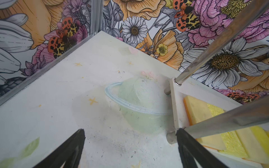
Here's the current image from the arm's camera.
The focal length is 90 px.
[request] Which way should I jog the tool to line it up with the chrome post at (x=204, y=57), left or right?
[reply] Right.
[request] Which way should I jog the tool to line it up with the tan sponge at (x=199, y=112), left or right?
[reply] Right.
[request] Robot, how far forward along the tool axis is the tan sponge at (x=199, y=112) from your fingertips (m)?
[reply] 0.126 meters.
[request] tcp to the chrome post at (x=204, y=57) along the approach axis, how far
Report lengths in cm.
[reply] 18.8 centimeters.
